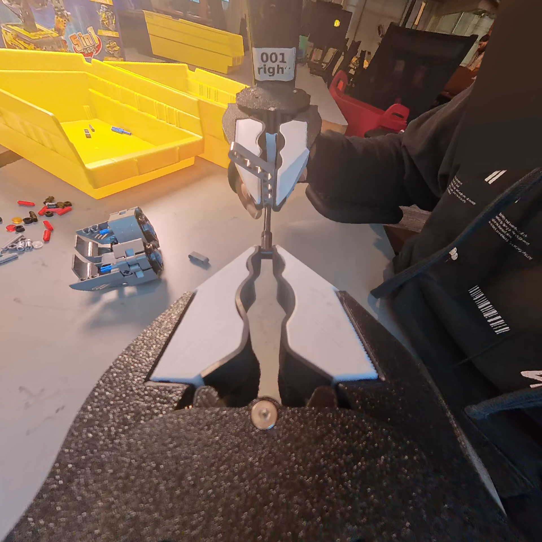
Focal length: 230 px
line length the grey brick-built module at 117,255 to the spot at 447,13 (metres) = 7.297
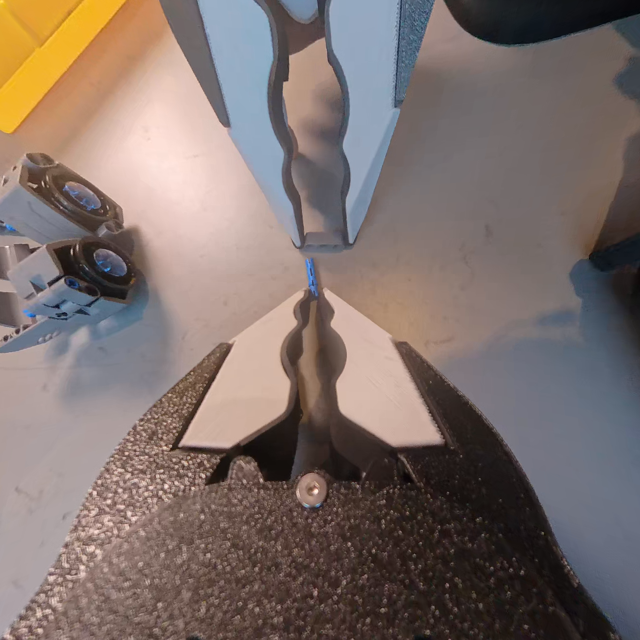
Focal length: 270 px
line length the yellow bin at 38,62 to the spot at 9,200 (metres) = 0.142
